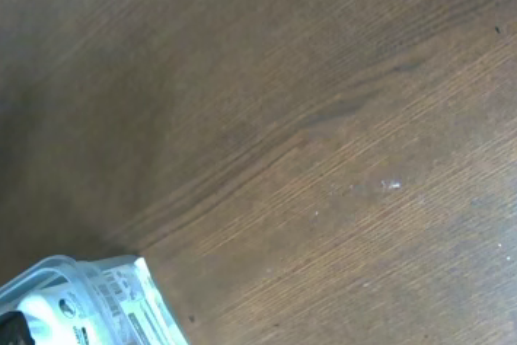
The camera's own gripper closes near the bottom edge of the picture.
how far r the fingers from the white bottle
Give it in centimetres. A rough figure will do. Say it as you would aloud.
twenty-four centimetres
